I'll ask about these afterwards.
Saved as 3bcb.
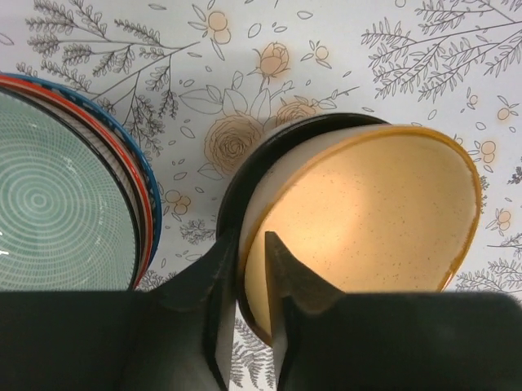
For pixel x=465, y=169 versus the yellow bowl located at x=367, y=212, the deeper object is the yellow bowl located at x=367, y=212.
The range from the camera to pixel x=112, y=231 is 15.4 centimeters.
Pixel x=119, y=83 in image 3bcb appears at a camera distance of 18.2 centimeters.
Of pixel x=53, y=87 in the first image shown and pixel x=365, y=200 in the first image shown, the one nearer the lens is pixel x=53, y=87 in the first image shown.
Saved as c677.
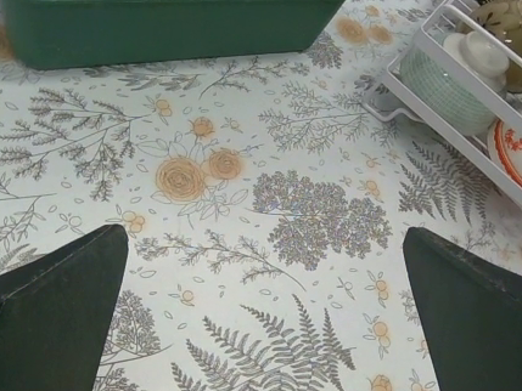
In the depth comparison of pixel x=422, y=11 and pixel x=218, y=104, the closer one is pixel x=218, y=104.
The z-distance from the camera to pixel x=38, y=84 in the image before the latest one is 11.9 centimeters.
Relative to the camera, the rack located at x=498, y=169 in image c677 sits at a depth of 43.2 centimeters.
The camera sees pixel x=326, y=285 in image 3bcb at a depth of 8.3 centimeters.
